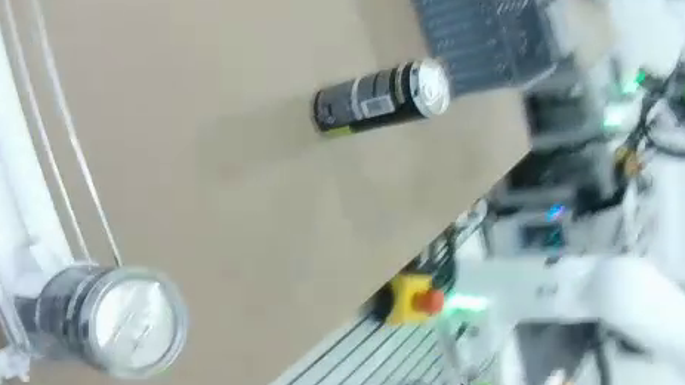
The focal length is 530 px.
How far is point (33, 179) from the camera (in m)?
0.34
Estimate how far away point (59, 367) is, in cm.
36.5
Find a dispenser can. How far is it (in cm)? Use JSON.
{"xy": [105, 317], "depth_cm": 24.3}
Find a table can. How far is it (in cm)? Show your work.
Location: (382, 99)
Edge pixels: (375, 73), (386, 125)
Size in the image = √((386 - 375)² + (125 - 73)²) = 53 px
Real size ≈ 5.3 cm
Distance from the camera = focal length × real size / size in the image = 530 × 5.3 / 53 = 53.0 cm
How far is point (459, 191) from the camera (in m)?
0.79
